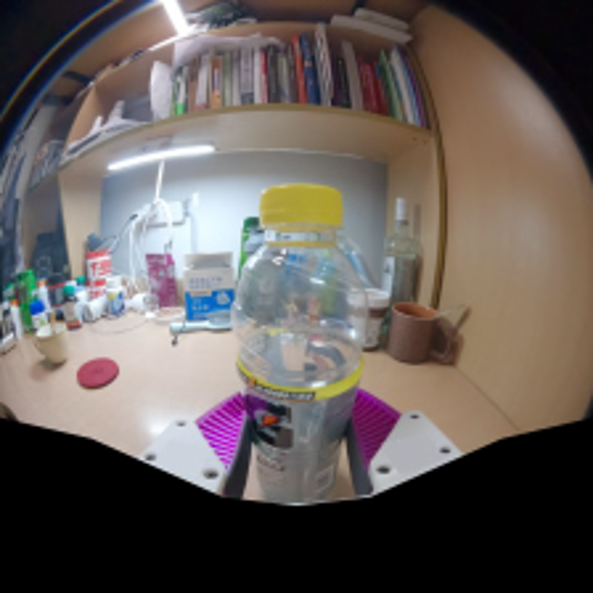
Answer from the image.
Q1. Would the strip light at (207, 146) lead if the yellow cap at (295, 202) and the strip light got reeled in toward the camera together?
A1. no

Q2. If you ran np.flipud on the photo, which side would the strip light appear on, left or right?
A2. left

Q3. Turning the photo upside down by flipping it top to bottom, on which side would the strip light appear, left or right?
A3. left

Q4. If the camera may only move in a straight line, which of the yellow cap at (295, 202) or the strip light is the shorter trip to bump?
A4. the yellow cap

